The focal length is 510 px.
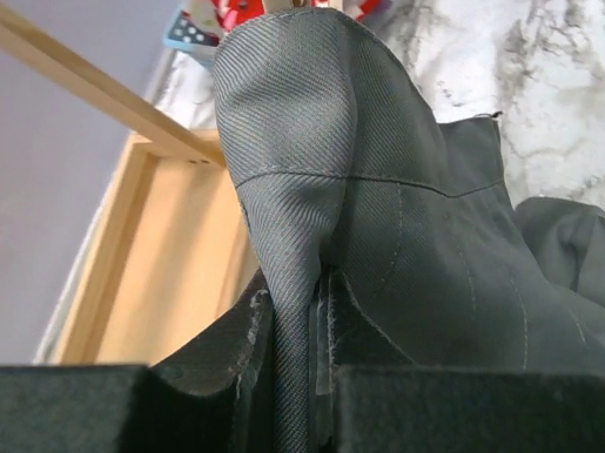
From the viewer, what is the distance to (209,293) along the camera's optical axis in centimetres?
58.7

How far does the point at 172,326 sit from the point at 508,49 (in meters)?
0.476

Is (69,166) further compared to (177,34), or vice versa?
(69,166)

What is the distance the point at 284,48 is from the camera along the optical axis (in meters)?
0.107

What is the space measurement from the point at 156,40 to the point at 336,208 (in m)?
0.773

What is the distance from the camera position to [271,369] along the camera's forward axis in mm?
76

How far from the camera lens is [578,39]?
1.543 feet

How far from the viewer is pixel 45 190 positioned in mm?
688

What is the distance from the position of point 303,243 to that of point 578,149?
417 millimetres

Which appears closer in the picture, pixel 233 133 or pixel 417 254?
pixel 233 133

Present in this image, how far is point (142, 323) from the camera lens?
62.2 centimetres

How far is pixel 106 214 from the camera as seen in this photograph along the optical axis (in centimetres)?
65.7

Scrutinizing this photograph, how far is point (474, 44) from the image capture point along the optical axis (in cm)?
52.6

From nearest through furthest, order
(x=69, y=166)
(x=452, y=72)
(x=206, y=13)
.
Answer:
(x=452, y=72), (x=206, y=13), (x=69, y=166)

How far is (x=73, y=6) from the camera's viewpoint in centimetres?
67.8

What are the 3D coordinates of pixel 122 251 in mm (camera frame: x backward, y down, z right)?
(-665, 32, -230)

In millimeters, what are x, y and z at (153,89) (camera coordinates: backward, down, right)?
(-782, -209, -227)

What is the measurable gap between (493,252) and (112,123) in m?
0.667

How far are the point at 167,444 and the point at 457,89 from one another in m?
0.536

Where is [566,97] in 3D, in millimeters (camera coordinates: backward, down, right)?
(-458, -120, 248)

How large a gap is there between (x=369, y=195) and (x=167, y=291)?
522 millimetres

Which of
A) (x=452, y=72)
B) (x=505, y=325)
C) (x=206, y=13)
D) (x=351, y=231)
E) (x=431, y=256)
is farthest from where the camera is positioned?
(x=206, y=13)

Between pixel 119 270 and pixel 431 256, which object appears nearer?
pixel 431 256
